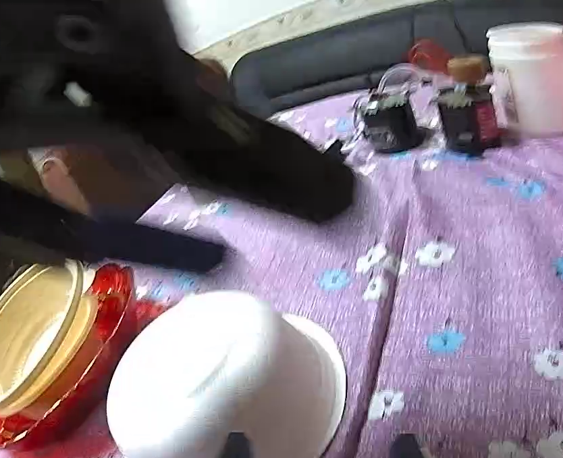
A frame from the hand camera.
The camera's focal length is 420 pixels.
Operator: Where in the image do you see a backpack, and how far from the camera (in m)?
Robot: Not in view.
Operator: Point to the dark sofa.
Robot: [393, 38]
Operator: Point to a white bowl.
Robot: [217, 382]
